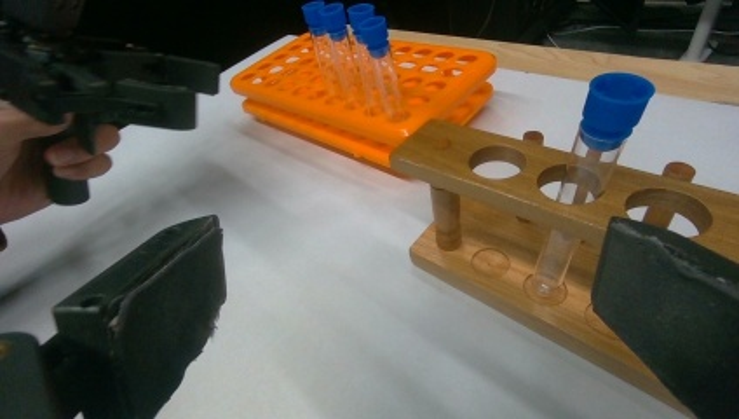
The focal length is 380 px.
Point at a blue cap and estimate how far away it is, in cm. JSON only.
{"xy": [623, 91], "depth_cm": 11.0}
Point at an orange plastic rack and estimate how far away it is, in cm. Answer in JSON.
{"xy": [445, 74], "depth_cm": 30.5}
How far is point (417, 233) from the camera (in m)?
0.253
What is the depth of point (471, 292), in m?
0.208
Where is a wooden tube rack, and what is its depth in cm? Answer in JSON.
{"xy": [481, 222], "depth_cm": 22.7}
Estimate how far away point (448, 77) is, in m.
0.292
